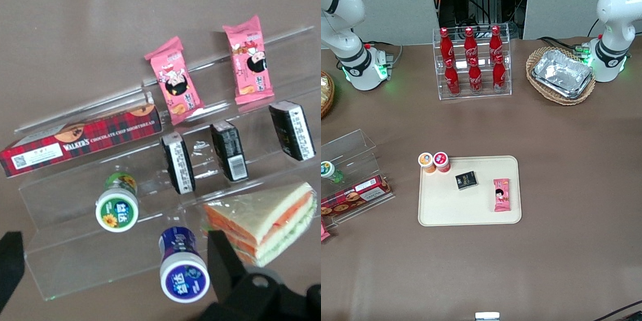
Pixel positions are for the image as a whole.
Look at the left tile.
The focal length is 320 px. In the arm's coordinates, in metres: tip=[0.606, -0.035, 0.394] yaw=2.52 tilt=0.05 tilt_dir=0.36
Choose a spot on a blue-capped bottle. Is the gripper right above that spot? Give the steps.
Blue-capped bottle: at (183, 267)
Where the gripper would land: (138, 128)
Offset right in the image ~ 0.051 m
Offset up in the image ~ -0.136 m
Image right, in the arm's axes = (cos(yaw), sin(yaw)) = (cos(2.52), sin(2.52)) = (-0.813, 0.582)
Image up, in the arm's axes = (-sin(yaw), cos(yaw)) = (-0.582, -0.813)
Move = offset right * image right + offset up * image up = 0.051 * (-0.813, 0.582) + (-0.136) * (-0.582, -0.813) = (0.038, 0.140) m
New position = tip + move = (0.606, -0.035) + (0.038, 0.140) = (0.644, 0.105) m
Length of the move = sqrt(0.038**2 + 0.140**2) = 0.145 m
Lined up (within 0.02 m)? 0.145 >= 0.02, so no
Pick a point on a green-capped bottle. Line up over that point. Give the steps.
Green-capped bottle: at (116, 208)
Where the gripper would land: (138, 128)
Offset right in the image ~ -0.028 m
Offset up in the image ~ -0.095 m
Image right, in the arm's axes = (cos(yaw), sin(yaw)) = (cos(2.52), sin(2.52)) = (-0.813, 0.582)
Image up, in the arm's axes = (-sin(yaw), cos(yaw)) = (-0.582, -0.813)
Move = offset right * image right + offset up * image up = -0.028 * (-0.813, 0.582) + (-0.095) * (-0.582, -0.813) = (0.078, 0.061) m
New position = tip + move = (0.606, -0.035) + (0.078, 0.061) = (0.684, 0.026) m
Length of the move = sqrt(0.078**2 + 0.061**2) = 0.099 m
Lined up already (within 0.02 m)? 0.099 >= 0.02, so no
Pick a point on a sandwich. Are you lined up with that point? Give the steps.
Sandwich: at (265, 220)
Where the gripper would land: (138, 128)
Offset right in the image ~ 0.137 m
Offset up in the image ~ -0.079 m
Image right, in the arm's axes = (cos(yaw), sin(yaw)) = (cos(2.52), sin(2.52)) = (-0.813, 0.582)
Image up, in the arm's axes = (-sin(yaw), cos(yaw)) = (-0.582, -0.813)
Move = offset right * image right + offset up * image up = 0.137 * (-0.813, 0.582) + (-0.079) * (-0.582, -0.813) = (-0.065, 0.144) m
New position = tip + move = (0.606, -0.035) + (-0.065, 0.144) = (0.541, 0.109) m
Length of the move = sqrt((-0.065)**2 + 0.144**2) = 0.158 m
Lined up (within 0.02 m)? 0.158 >= 0.02, so no
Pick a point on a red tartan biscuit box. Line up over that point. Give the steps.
Red tartan biscuit box: at (79, 143)
Where the gripper would land: (138, 128)
Offset right in the image ~ -0.084 m
Offset up in the image ~ -0.022 m
Image right, in the arm's axes = (cos(yaw), sin(yaw)) = (cos(2.52), sin(2.52)) = (-0.813, 0.582)
Image up, in the arm's axes = (-sin(yaw), cos(yaw)) = (-0.582, -0.813)
Move = offset right * image right + offset up * image up = -0.084 * (-0.813, 0.582) + (-0.022) * (-0.582, -0.813) = (0.081, -0.031) m
New position = tip + move = (0.606, -0.035) + (0.081, -0.031) = (0.687, -0.066) m
Length of the move = sqrt(0.081**2 + (-0.031)**2) = 0.087 m
Lined up already (within 0.02 m)? 0.087 >= 0.02, so no
